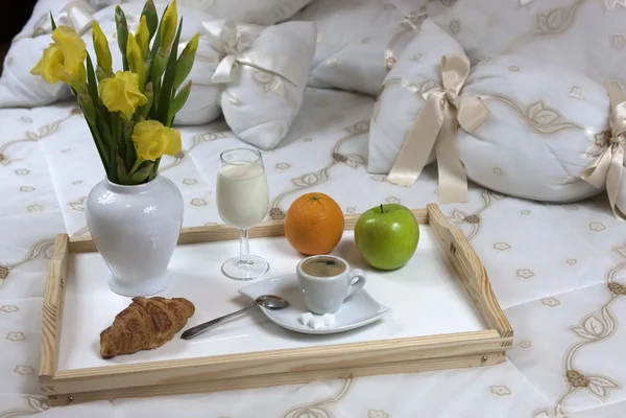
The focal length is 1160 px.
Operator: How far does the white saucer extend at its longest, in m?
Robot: 0.2 m
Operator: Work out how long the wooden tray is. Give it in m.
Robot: 0.5 m
